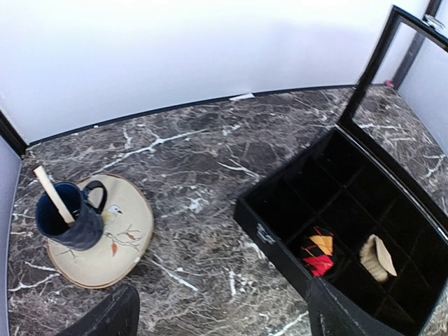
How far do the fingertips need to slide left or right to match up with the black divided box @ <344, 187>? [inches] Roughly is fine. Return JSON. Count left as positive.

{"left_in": -8}

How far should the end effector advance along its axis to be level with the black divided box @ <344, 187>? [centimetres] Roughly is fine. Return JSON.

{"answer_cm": 26}

